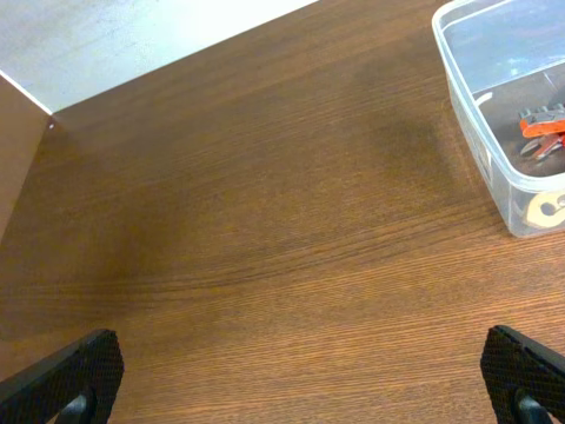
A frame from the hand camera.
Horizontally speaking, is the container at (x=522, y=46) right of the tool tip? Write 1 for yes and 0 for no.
1
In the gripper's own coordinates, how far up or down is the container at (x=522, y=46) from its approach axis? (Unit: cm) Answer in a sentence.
The up/down move of the end effector in its own frame that lines it up with the container at (x=522, y=46) is 5.7 cm up.
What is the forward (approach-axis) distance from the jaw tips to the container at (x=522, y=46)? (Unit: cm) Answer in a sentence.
The approach-axis offset between the TCP and the container at (x=522, y=46) is 30.0 cm.
